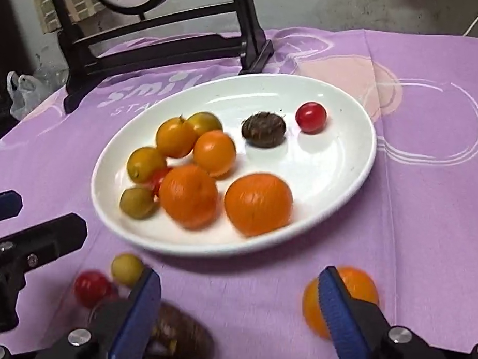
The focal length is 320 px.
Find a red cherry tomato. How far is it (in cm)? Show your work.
Pixel: (310, 117)
Edge pixels: (298, 125), (325, 109)
Size in the image = sqrt((325 - 298)^2 + (125 - 109)^2) = 31 px
Actual size ≈ 3.0 cm
Distance from the camera = focal length * actual size / size in the image = 320 * 3.0 / 31 = 31.0 cm
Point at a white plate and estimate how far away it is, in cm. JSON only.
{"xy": [327, 166], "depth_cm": 26.1}
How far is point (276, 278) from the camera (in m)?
0.20
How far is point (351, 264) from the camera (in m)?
0.19
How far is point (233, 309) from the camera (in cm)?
19.1
